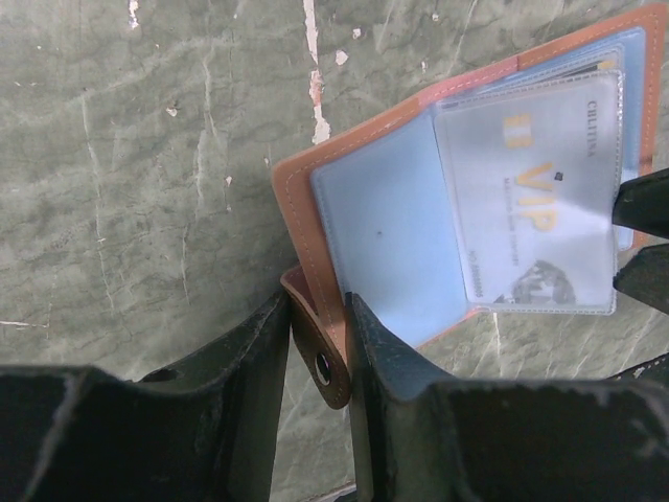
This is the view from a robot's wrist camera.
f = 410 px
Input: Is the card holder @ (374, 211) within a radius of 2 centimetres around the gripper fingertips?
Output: no
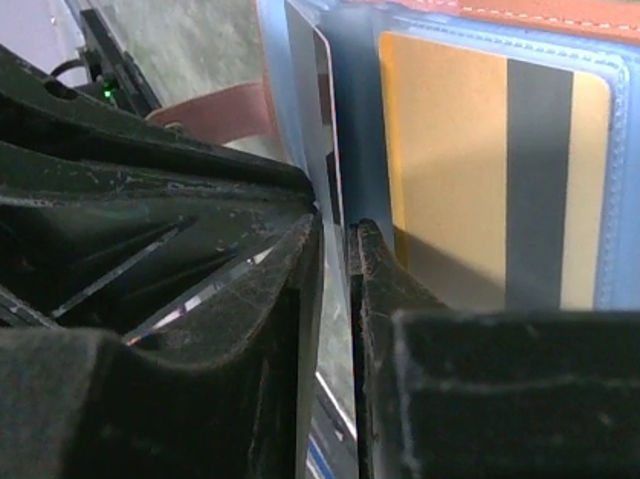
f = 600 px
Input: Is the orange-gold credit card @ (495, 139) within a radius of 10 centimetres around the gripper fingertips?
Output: yes
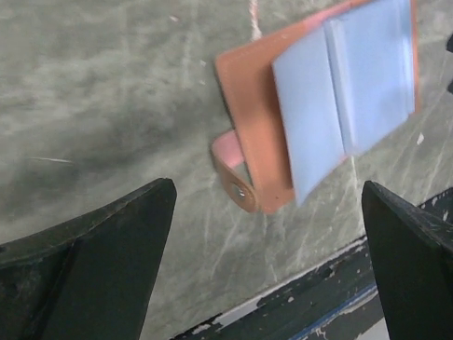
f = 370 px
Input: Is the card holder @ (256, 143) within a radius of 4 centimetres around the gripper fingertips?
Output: no
